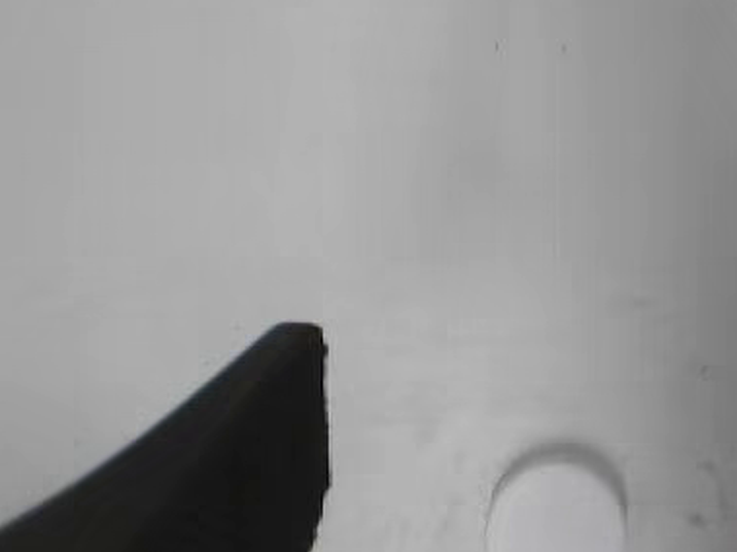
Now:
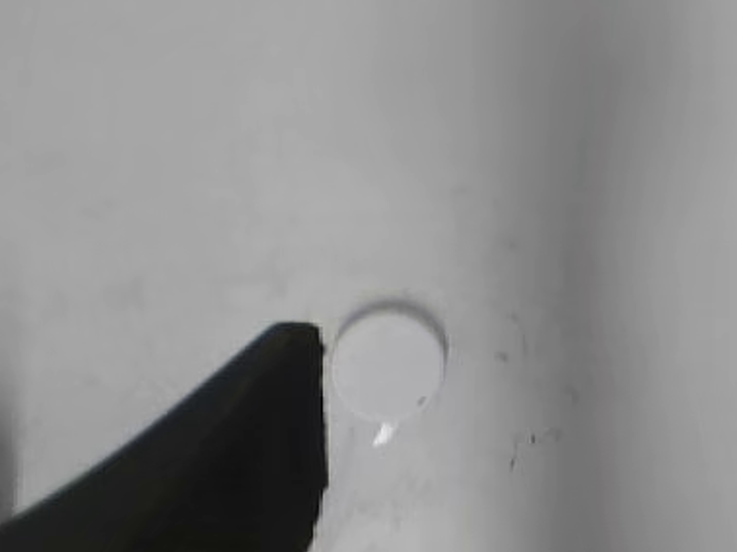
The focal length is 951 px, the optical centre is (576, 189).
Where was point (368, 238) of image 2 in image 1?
[528, 369]
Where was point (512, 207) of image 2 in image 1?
[702, 328]
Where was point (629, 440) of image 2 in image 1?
out of view
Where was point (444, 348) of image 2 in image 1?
[623, 509]
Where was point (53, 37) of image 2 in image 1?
[174, 143]
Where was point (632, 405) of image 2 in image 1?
out of view
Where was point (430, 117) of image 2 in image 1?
[600, 221]
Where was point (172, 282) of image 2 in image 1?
hidden
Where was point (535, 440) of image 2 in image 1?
out of view
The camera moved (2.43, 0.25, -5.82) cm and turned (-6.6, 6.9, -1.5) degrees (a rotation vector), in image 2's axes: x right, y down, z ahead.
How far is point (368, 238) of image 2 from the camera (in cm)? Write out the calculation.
Match in image 1: (528, 369)
Lens distortion: small
With the camera's turn undone = (528, 369) rotated by (6.6, -6.9, 1.5) degrees = (410, 256)
Shift in x = 410 - 368 = 42 px
Pixels from centre = 410 - 576 = -166 px
Depth = (focal length * move right - pixels from centre * move ahead) / shift = (951 * 2.43 - (-166) * (-5.82)) / 42 = (2310.93 - 966.12) / 42 = 1344.81 / 42 = 32.0 cm
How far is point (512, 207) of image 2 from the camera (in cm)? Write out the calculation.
Match in image 1: (702, 328)
Lens distortion: small
With the camera's turn undone = (702, 328) rotated by (6.6, -6.9, 1.5) degrees = (584, 218)
Shift in x = 584 - 512 = 72 px
Pixels from centre = 584 - 576 = 8 px
Depth = (focal length * move right - pixels from centre * move ahead) / shift = (951 * 2.43 - 8 * (-5.82)) / 72 = (2310.93 - (-46.56)) / 72 = 2357.49 / 72 = 32.7 cm
